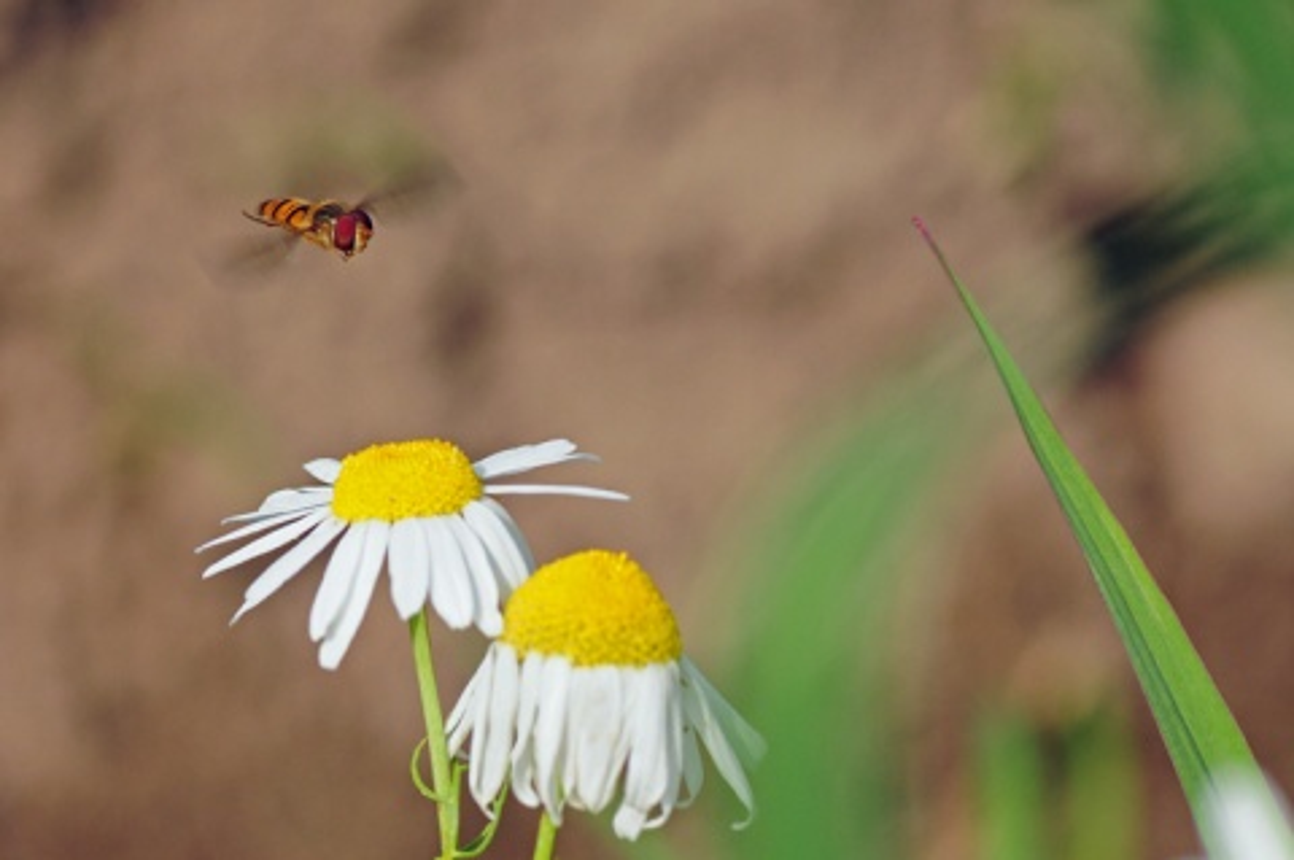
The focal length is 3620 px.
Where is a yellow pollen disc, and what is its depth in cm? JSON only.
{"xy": [594, 613], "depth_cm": 18.1}
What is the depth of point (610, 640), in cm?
18.1
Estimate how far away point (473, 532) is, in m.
0.20
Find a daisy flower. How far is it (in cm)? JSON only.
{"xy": [397, 532], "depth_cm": 20.0}
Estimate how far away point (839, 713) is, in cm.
17.8
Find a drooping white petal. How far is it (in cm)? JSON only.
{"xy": [723, 734], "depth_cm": 18.3}
